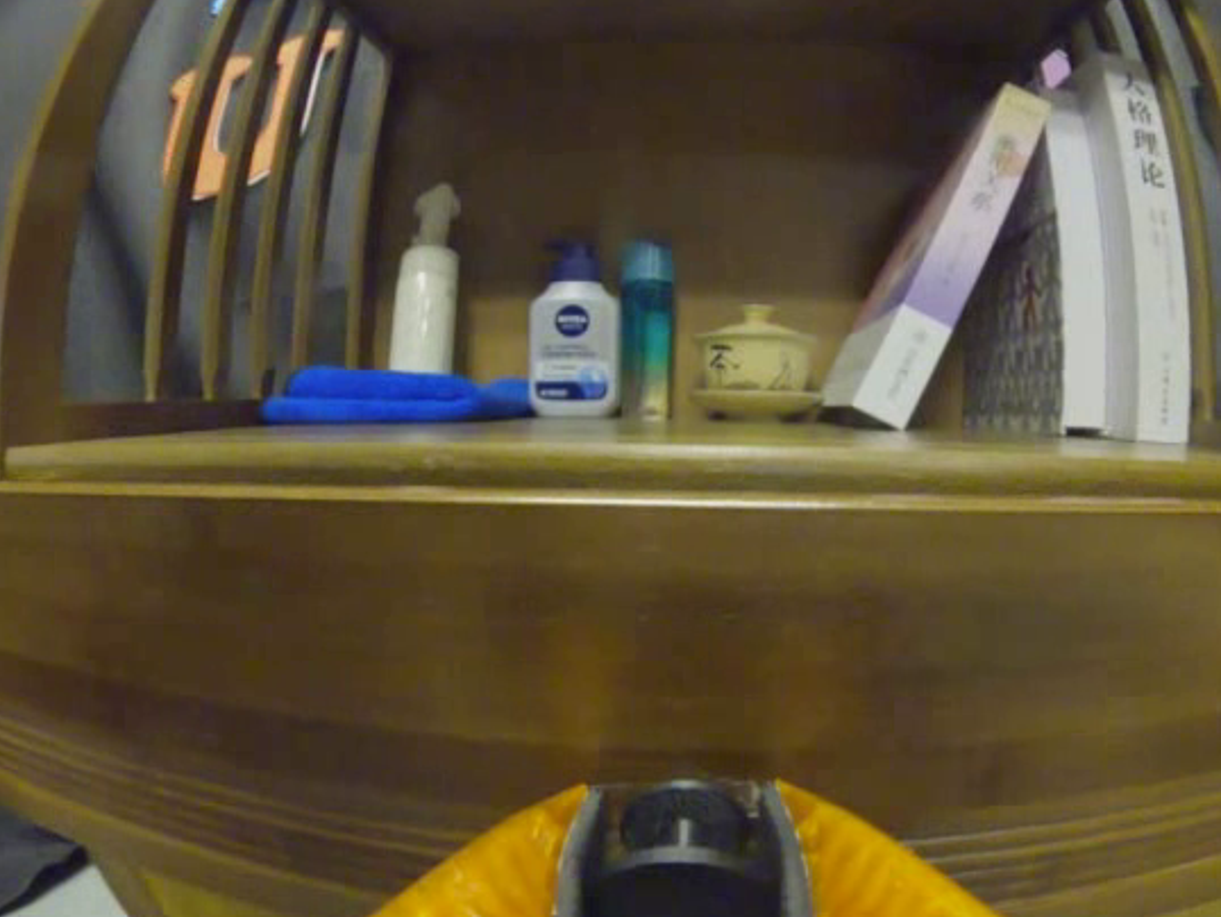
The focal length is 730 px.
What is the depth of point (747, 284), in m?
0.51
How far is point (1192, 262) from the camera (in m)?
0.31
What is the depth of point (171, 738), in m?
0.17
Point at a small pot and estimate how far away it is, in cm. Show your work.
Location: (756, 357)
Edge pixels: (700, 348), (813, 348)
Size in the image = 813 - 700 = 113 px
True size ~ 7.1 cm
Depth = focal length * true size / size in the image = 730 * 7.1 / 113 = 45.9 cm
